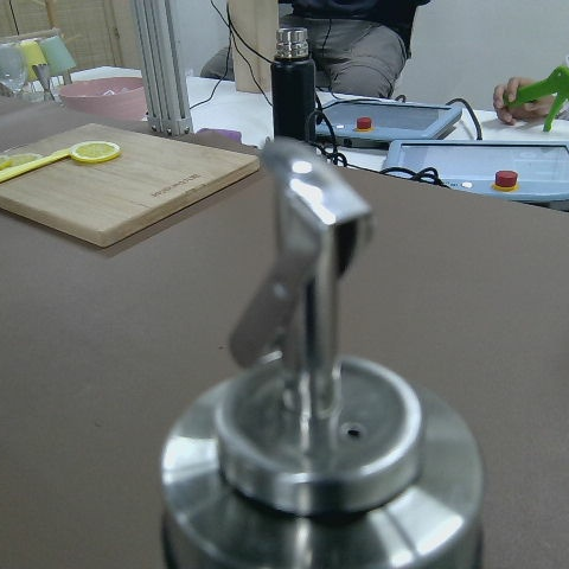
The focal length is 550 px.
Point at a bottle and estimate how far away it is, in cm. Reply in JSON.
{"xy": [292, 68], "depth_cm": 83.9}
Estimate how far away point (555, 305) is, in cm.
39.8
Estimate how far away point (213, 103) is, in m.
1.382
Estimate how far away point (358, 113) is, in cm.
112.3
